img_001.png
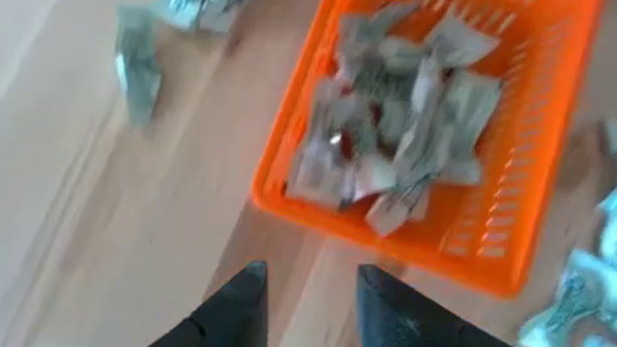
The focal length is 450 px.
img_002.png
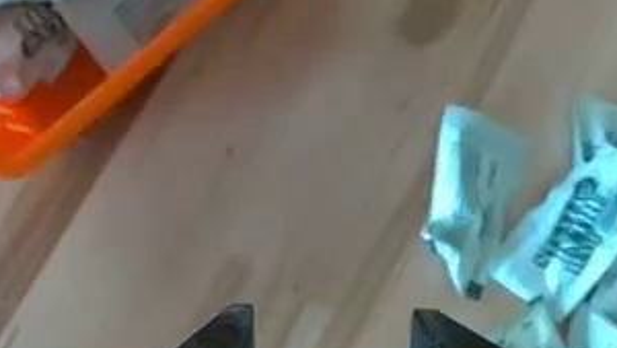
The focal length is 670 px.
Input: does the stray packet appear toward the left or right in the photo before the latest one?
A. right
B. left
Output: B
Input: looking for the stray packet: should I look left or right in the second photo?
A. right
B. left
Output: A
